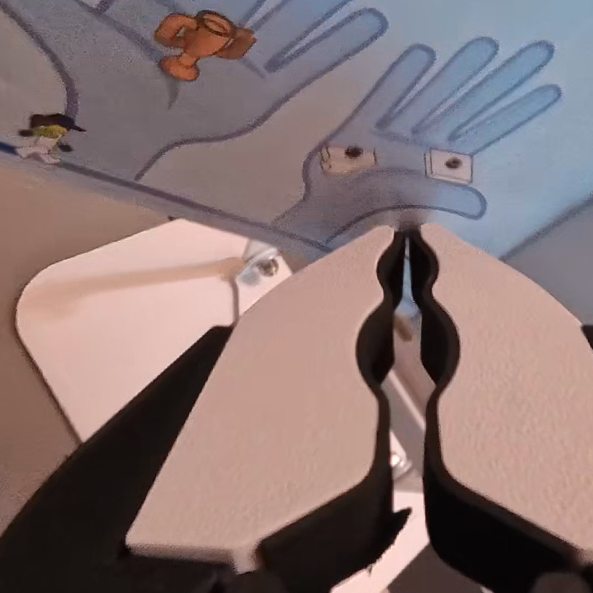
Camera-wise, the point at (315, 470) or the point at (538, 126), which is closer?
the point at (315, 470)
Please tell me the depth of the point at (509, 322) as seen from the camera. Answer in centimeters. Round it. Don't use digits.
nine centimetres
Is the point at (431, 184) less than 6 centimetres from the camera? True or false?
false
